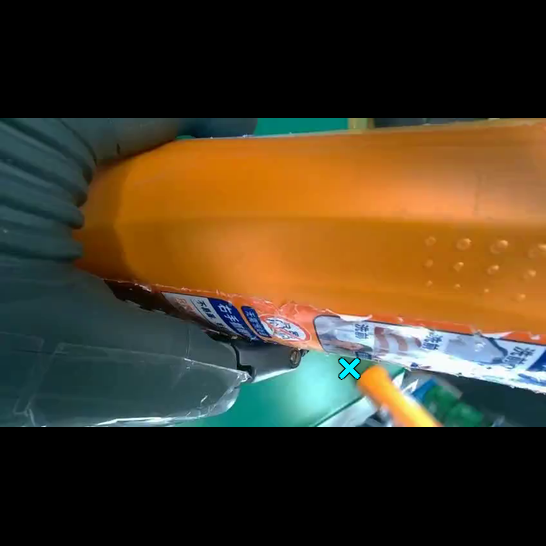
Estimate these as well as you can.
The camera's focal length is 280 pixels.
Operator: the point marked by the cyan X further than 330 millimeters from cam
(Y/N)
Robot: Y
